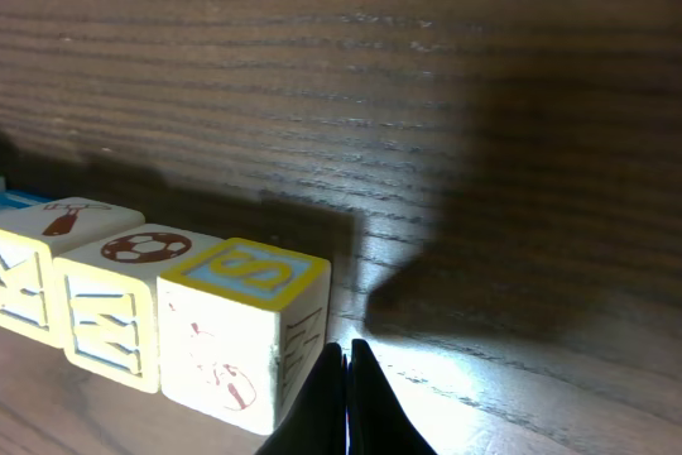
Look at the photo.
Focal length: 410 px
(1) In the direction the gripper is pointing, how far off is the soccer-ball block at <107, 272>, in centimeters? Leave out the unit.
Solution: 0.5
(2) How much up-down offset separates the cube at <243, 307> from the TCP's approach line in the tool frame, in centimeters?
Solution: up: 2.4
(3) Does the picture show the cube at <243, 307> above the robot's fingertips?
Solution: Yes.
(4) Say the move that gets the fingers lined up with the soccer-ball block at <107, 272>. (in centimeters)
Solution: left: 5.1, up: 2.5
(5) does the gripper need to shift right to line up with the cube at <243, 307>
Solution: No.
